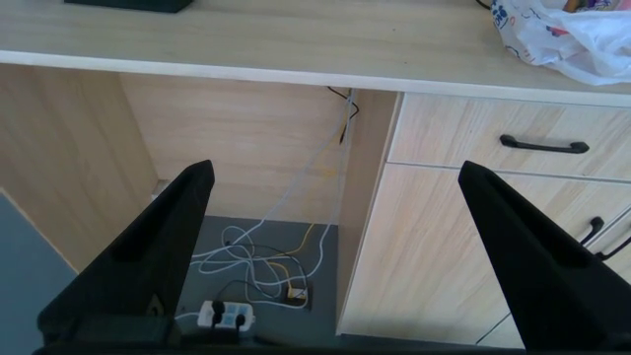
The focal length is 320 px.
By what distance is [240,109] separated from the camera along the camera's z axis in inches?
40.75

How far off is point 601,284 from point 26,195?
99.0 centimetres

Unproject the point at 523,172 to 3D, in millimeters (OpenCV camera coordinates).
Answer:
(345, -22, 540)

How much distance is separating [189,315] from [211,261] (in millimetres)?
213

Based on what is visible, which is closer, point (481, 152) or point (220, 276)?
point (481, 152)

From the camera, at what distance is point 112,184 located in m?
1.021

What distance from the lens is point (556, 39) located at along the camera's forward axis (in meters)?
0.435

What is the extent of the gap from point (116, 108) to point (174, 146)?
8.73 inches

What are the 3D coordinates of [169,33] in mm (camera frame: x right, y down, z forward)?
(-234, -242, 514)

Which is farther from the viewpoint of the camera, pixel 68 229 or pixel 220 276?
pixel 220 276

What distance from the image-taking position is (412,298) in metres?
0.867

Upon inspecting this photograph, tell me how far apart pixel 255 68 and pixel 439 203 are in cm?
40.0

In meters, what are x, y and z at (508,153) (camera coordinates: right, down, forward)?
(0.305, -0.050, 0.514)

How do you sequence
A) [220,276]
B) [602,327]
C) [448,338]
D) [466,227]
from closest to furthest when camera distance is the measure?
[602,327]
[466,227]
[448,338]
[220,276]

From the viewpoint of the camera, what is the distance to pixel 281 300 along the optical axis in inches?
46.88

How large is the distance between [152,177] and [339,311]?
2.756ft

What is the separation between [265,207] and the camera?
1366 mm

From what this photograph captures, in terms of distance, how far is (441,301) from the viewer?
2.867 feet

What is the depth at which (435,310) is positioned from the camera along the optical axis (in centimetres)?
90.9

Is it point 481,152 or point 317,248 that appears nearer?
point 481,152

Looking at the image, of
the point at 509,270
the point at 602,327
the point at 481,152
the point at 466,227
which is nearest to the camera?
the point at 602,327

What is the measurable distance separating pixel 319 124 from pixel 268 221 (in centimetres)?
54.6

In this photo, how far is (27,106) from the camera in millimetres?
711
